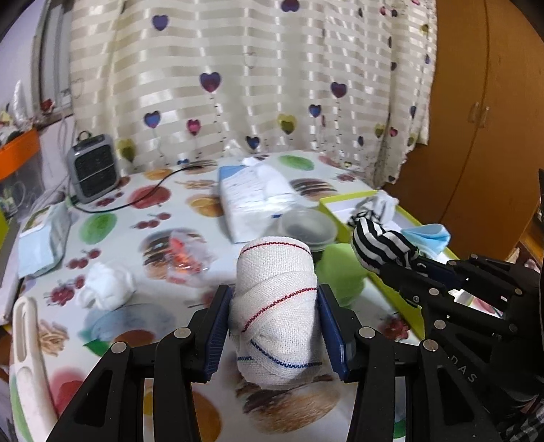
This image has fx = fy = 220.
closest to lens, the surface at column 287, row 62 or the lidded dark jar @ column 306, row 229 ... the lidded dark jar @ column 306, row 229
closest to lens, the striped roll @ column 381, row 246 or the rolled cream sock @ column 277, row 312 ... the rolled cream sock
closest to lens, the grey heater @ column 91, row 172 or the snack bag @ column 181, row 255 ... the snack bag
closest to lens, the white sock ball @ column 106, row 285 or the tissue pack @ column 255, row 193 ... the white sock ball
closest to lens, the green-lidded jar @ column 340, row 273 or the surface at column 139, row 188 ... the green-lidded jar @ column 340, row 273
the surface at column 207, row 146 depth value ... 61 cm
